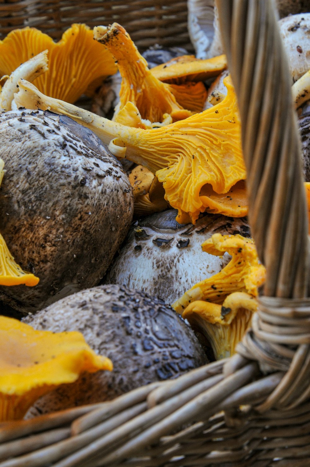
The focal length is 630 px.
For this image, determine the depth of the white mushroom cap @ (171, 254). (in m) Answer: I'd say 0.267 m.
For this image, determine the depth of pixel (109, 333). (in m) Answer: I'd say 0.206 m.
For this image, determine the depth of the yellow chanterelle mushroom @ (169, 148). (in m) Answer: I'd say 0.276 m.
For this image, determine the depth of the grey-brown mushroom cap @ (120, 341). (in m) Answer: I'd say 0.205 m.
